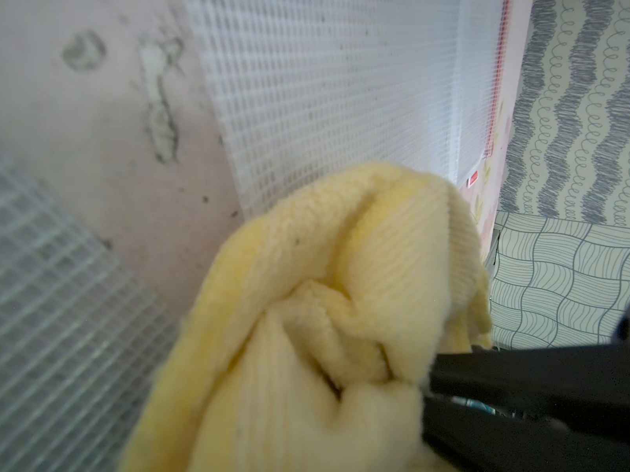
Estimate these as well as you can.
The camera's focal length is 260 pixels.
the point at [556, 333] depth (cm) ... 55.3
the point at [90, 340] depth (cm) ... 4.5
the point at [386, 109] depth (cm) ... 10.0
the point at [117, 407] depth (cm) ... 5.1
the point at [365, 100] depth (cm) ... 8.8
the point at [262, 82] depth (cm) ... 5.9
